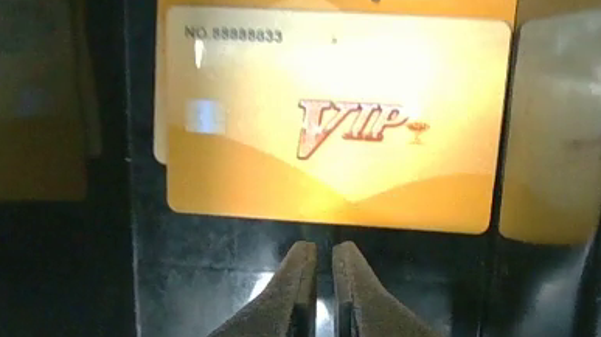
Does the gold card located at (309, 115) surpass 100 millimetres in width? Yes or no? no
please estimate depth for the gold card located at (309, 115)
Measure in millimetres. The gold card located at (309, 115) has a depth from the camera of 154 millimetres.
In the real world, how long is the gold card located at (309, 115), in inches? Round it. The actual length of the gold card located at (309, 115) is close to 3 inches.
